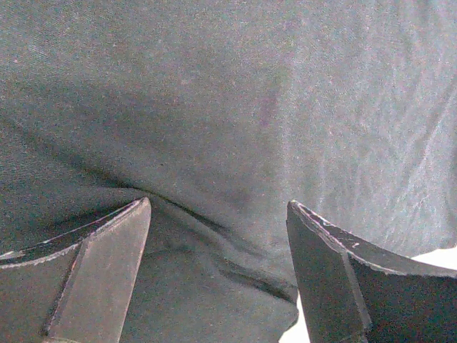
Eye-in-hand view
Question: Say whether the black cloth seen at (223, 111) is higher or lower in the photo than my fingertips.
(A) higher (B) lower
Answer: (A)

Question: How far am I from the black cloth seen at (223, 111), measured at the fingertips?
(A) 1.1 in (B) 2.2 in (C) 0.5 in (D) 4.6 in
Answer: (B)

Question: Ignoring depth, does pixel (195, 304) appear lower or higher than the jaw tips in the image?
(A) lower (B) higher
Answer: (A)

